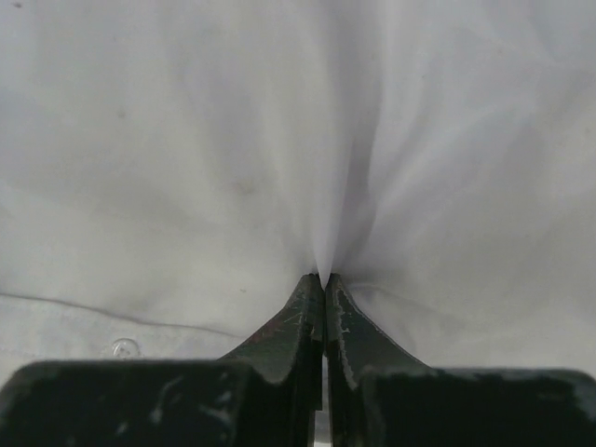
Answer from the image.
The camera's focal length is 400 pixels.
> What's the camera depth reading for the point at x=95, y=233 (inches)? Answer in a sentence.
The depth is 6.2 inches.
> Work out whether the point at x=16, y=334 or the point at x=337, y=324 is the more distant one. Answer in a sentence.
The more distant is the point at x=16, y=334.
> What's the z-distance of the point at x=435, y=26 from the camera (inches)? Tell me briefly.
About 4.8 inches from the camera.
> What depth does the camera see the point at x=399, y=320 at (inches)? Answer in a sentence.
I'd say 5.8 inches.
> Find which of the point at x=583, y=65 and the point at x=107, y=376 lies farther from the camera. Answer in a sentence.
That would be the point at x=583, y=65.
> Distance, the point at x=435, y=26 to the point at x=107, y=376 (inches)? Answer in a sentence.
The distance is about 5.0 inches.
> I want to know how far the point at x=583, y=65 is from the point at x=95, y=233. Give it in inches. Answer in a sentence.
That's roughly 7.0 inches.
